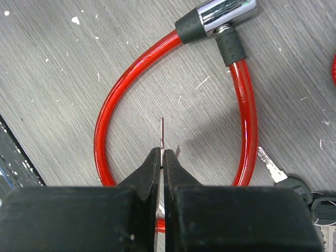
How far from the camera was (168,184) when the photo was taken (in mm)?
84

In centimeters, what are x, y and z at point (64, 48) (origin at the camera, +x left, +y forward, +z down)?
(11.5, 23.3, -9.2)

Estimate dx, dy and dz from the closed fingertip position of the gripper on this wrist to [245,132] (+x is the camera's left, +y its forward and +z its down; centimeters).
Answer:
(-6.9, 2.4, -1.4)

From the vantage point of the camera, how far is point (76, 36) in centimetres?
22.4

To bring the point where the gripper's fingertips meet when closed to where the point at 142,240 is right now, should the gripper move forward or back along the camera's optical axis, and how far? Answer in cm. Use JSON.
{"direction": "back", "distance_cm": 8.8}

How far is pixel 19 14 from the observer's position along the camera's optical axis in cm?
24.5

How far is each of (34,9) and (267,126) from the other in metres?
0.280

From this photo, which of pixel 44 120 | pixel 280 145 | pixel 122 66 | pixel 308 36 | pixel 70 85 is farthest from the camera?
pixel 44 120

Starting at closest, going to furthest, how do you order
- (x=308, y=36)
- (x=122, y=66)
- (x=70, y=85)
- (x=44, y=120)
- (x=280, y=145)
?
(x=308, y=36)
(x=280, y=145)
(x=122, y=66)
(x=70, y=85)
(x=44, y=120)

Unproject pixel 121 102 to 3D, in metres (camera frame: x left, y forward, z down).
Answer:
(0.047, 0.223, -0.027)

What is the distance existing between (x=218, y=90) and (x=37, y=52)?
22.0 cm

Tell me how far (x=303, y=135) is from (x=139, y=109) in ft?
0.497

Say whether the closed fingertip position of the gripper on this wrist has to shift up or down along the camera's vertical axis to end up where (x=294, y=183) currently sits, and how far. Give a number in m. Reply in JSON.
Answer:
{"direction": "down", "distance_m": 0.029}

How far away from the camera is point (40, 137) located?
0.918 feet

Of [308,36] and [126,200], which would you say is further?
[308,36]

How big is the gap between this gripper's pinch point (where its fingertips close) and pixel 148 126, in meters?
0.073

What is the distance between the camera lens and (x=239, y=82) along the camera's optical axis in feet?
0.537

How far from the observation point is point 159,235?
246 millimetres

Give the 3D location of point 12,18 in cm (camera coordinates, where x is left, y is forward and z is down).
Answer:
(18.6, 25.0, -13.4)

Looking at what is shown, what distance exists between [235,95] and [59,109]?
20.9 cm

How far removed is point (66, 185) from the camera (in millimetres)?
283

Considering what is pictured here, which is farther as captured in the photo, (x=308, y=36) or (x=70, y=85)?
(x=70, y=85)

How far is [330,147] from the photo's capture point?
6.47 inches

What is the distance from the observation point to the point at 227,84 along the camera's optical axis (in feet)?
0.595

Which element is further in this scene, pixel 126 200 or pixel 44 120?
pixel 44 120

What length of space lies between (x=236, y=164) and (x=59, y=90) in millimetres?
220

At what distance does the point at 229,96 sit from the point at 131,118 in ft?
0.339
